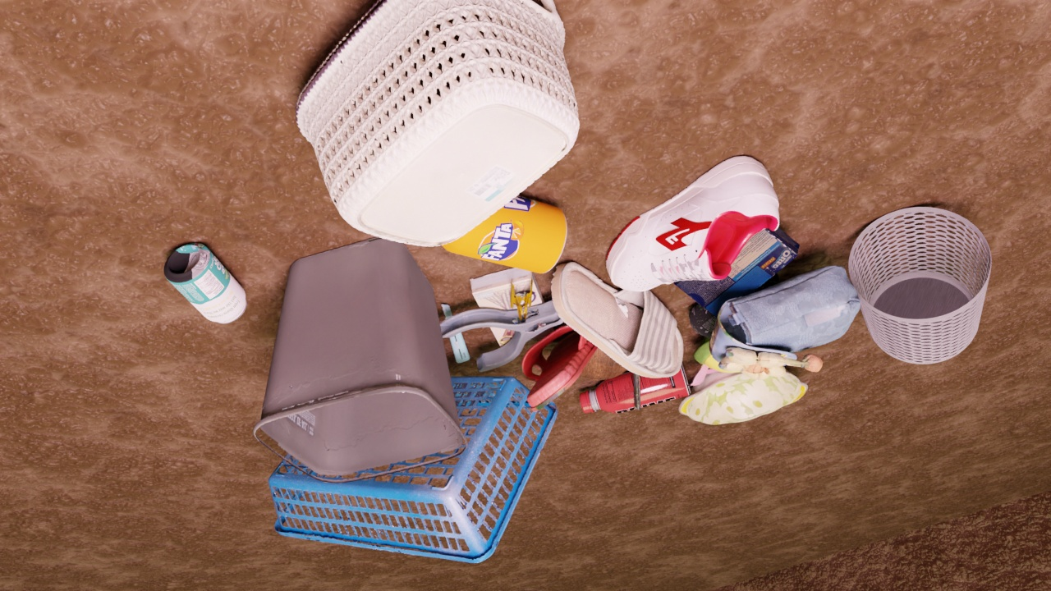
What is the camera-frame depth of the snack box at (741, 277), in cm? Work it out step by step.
Opposite edges: (693, 300), (793, 239)
Real size across the line of sight ≈ 15.0 cm
Size in the image = √((793 − 693)² + (300 − 239)²) = 117 px
Focal length ≈ 750 px
Depth = focal length × real size ÷ size in the image = 750 × 15.0 ÷ 117 = 96.2 cm
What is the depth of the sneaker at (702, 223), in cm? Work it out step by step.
Opposite edges: (614, 285), (772, 181)
Real size across the line of sight ≈ 22.4 cm
Size in the image = √((772 − 614)² + (285 − 181)²) = 189 px
Depth = focal length × real size ÷ size in the image = 750 × 22.4 ÷ 189 = 88.9 cm
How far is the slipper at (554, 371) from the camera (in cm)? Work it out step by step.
Opposite edges: (527, 401), (594, 345)
Real size across the line of sight ≈ 11.7 cm
Size in the image = √((594 − 527)² + (401 − 345)²) = 87 px
Depth = focal length × real size ÷ size in the image = 750 × 11.7 ÷ 87 = 100.9 cm
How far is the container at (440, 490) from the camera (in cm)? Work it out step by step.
Opposite edges: (272, 472), (531, 472)
Real size across the line of sight ≈ 35.0 cm
Size in the image = 531 − 272 = 259 px
Depth = focal length × real size ÷ size in the image = 750 × 35.0 ÷ 259 = 101.4 cm
